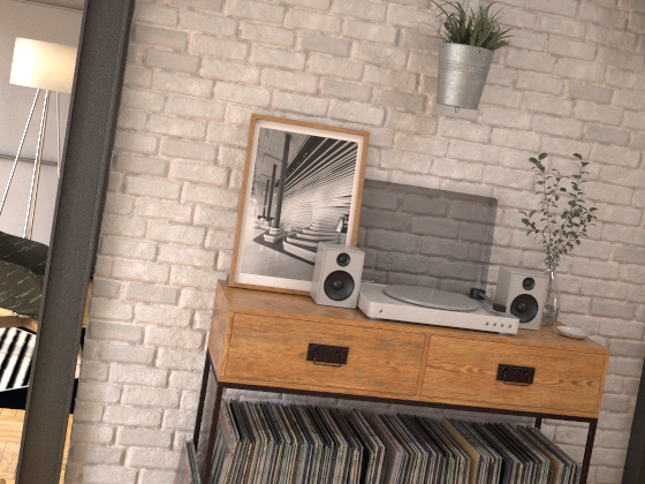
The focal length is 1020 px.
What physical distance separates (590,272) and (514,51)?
2.88 feet

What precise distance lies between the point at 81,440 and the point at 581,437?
1.83 metres

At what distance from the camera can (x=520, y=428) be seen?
375 centimetres

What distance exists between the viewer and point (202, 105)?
343 centimetres

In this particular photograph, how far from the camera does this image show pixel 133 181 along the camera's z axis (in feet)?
11.2

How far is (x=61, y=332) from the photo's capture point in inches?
135

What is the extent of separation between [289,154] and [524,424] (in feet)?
4.46

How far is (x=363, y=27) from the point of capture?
11.4ft

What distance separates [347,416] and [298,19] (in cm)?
138

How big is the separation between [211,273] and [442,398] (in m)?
0.89

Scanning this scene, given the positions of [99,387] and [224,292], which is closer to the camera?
[224,292]

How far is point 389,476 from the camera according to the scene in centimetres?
332

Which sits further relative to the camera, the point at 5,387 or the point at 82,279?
the point at 5,387

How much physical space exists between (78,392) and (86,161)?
2.57 feet

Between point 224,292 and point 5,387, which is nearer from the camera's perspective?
point 224,292

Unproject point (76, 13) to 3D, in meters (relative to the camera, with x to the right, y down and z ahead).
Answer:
(-1.75, -1.63, 7.27)

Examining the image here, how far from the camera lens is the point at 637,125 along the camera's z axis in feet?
12.2

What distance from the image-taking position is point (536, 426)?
149 inches

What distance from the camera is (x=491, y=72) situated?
3595mm

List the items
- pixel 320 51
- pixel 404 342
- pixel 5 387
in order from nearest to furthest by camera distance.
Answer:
pixel 404 342, pixel 320 51, pixel 5 387

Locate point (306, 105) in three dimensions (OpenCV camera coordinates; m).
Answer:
(-0.05, -0.47, 3.49)

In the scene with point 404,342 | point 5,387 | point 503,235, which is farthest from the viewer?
point 5,387

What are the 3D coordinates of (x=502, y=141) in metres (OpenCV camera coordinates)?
(0.65, -0.36, 3.64)
